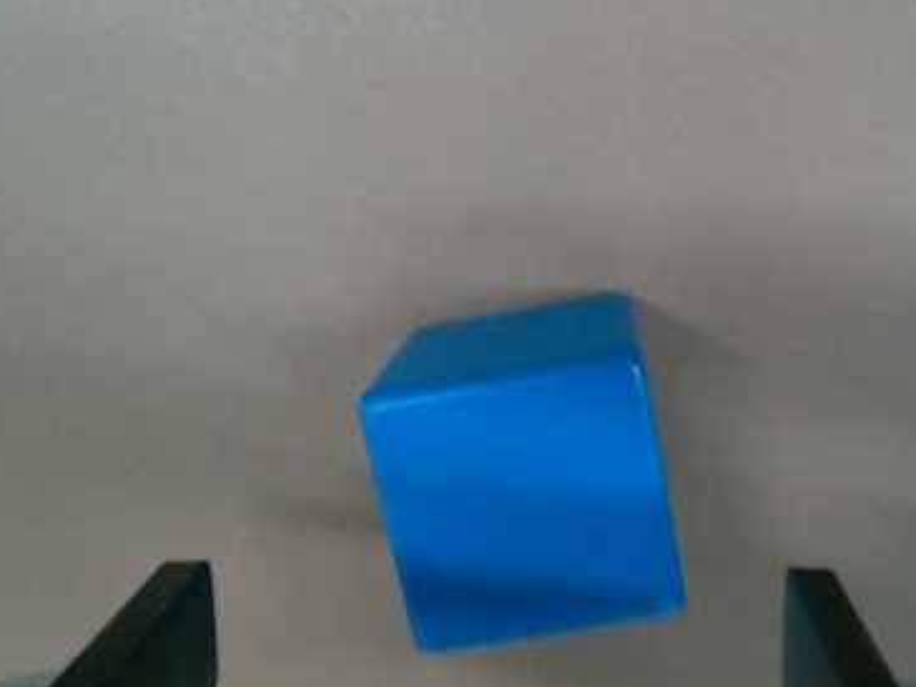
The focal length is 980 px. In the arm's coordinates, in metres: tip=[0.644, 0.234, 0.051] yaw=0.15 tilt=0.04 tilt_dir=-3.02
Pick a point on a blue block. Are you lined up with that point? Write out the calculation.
Blue block: at (508, 424)
Spot straight below the gripper: (511, 583)
Gap right in the image ≈ 0.000 m
Gap up in the image ≈ 0.028 m
Image right, in the arm's axes = (cos(yaw), sin(yaw)) = (cos(0.15), sin(0.15)) = (0.989, 0.149)
Image up, in the arm's axes = (-sin(yaw), cos(yaw)) = (-0.149, 0.989)
Move = gap right × image right + gap up × image up = 0.000 × (0.989, 0.149) + 0.028 × (-0.149, 0.989) = (-0.004, 0.028) m
New position = tip + move = (0.644, 0.234) + (-0.004, 0.028) = (0.640, 0.262) m
Length of the move = √((-0.004)² + 0.028²) = 0.028 m
Lined up (within 0.02 m)? 0.028 ≥ 0.02, so no
